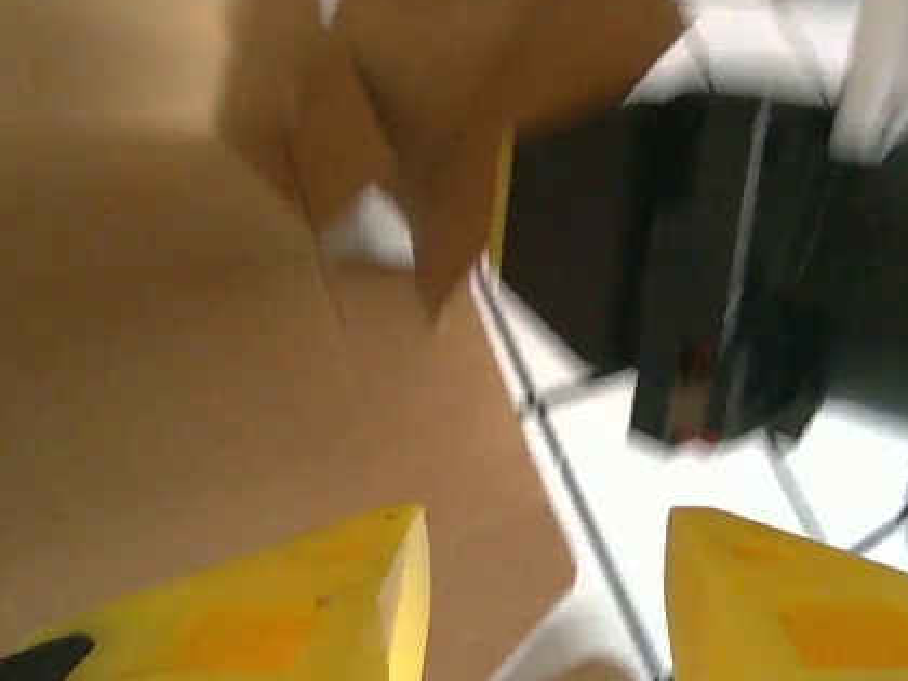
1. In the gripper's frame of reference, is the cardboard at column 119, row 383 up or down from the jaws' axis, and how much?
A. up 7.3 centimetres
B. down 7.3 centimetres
B
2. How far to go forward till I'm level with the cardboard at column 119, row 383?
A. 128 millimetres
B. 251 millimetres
A
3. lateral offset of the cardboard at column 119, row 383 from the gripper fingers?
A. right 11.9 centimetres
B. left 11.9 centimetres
B
